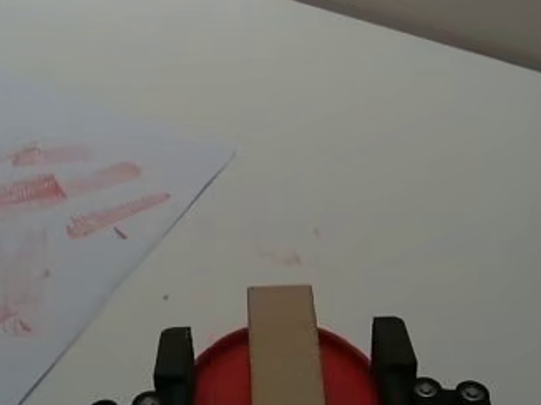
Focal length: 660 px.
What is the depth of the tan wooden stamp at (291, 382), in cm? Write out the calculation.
Real span ≈ 1.7 cm
Edge pixels: (250, 385), (323, 381)
Apparent span = √((323 - 250)² + (385 - 381)²) = 73 px
Depth = focal length · real span / apparent span = 660 · 1.7 / 73 = 15.4 cm
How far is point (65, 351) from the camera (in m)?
0.213
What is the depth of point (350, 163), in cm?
28.8
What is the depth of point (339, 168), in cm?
28.5
